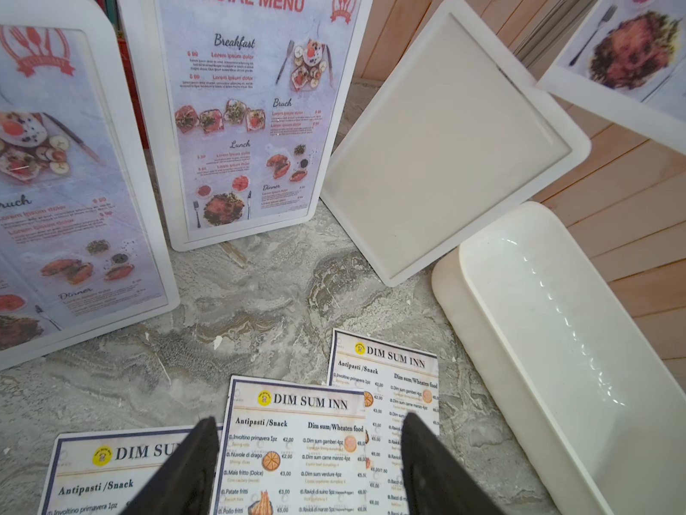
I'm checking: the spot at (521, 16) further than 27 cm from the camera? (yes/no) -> Yes.
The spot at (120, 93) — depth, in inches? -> It's roughly 4.9 in from the lens.
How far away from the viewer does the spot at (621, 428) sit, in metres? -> Depth: 0.447 m.
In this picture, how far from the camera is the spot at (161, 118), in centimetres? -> About 18.7 cm from the camera.
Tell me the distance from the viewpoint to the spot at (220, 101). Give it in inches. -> The camera is 8.0 in from the spot at (220, 101).
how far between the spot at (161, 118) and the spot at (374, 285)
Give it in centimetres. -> Just about 27.3 cm.
